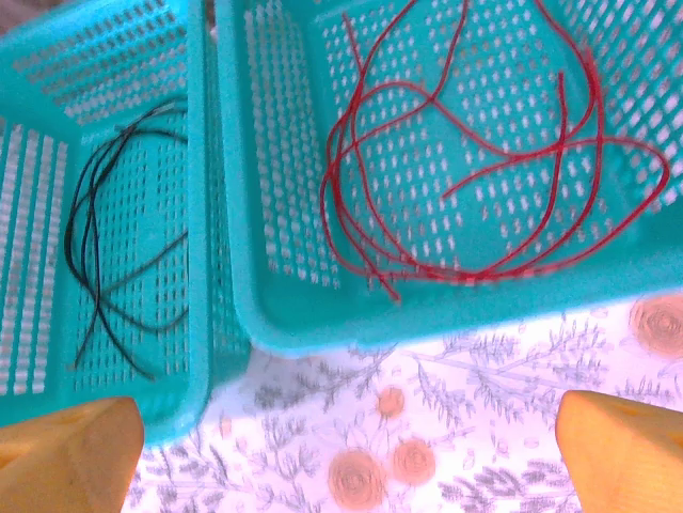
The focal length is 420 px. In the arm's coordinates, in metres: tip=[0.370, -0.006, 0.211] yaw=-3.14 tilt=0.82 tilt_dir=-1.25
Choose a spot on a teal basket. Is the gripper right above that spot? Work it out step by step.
Teal basket: at (96, 63)
Going straight down, the gripper lands at: (444, 404)
Gap right in the image ~ -0.282 m
Gap up in the image ~ 0.304 m
Image right, in the arm's axes = (cos(yaw), sin(yaw)) = (cos(-3.14), sin(-3.14)) = (-1.000, -0.002)
Image up, in the arm's axes = (-sin(yaw), cos(yaw)) = (0.002, -1.000)
Move = gap right * image right + gap up * image up = -0.282 * (-1.000, -0.002) + 0.304 * (0.002, -1.000) = (0.283, -0.303) m
Goal = tip + move = (0.370, -0.006) + (0.283, -0.303) = (0.653, -0.309) m
Distance to move = sqrt(0.283**2 + (-0.303)**2) = 0.415 m
Lined up (within 0.02 m)? 0.415 >= 0.02, so no
